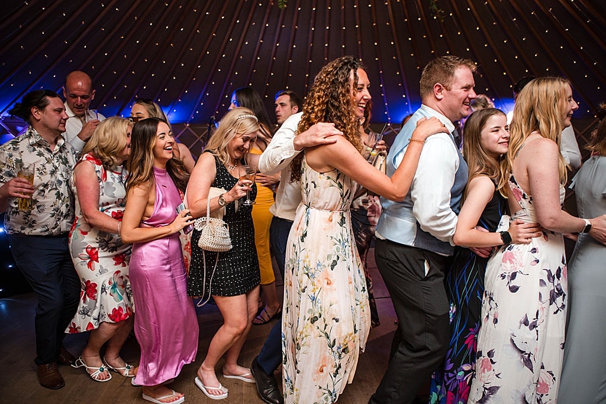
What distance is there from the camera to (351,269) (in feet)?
5.46

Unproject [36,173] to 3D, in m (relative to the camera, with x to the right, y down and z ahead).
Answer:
(-1.34, -0.15, 2.29)

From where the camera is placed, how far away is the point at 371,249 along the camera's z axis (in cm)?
555

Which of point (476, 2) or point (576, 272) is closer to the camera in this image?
point (576, 272)

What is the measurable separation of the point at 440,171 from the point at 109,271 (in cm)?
166

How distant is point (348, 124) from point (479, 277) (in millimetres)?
752

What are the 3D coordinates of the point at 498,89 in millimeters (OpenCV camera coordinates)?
(1927, -1108, 4500)

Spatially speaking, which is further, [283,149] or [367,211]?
[367,211]

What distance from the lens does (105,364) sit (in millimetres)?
2404

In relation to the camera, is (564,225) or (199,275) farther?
(199,275)

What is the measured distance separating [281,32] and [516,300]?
3595mm

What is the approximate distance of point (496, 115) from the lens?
1.74m

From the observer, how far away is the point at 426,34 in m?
4.31

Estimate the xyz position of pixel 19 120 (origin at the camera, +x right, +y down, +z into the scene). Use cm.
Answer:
(-226, -65, 363)

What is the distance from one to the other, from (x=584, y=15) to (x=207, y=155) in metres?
3.34

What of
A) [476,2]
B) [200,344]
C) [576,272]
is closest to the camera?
[576,272]

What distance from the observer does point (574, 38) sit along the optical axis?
3.84m

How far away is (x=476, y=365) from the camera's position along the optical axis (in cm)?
162

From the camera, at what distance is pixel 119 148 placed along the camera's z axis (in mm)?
2229

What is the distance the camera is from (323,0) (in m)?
4.23

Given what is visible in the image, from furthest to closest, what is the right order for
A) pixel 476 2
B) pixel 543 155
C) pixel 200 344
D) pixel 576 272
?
pixel 476 2
pixel 200 344
pixel 576 272
pixel 543 155

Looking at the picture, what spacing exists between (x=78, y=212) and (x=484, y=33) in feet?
12.2

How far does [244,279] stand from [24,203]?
3.45 ft
